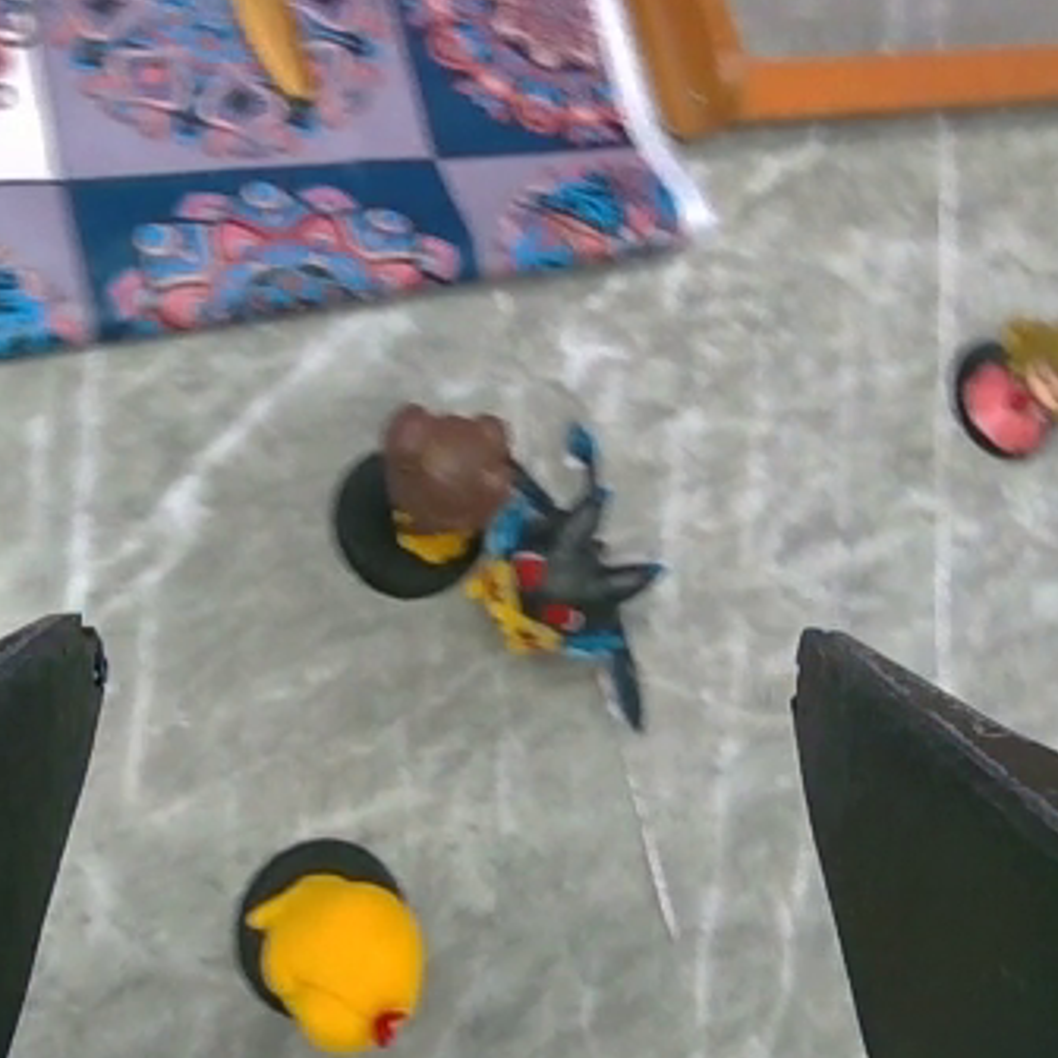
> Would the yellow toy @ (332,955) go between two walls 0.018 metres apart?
no
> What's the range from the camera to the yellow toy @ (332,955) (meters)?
0.279
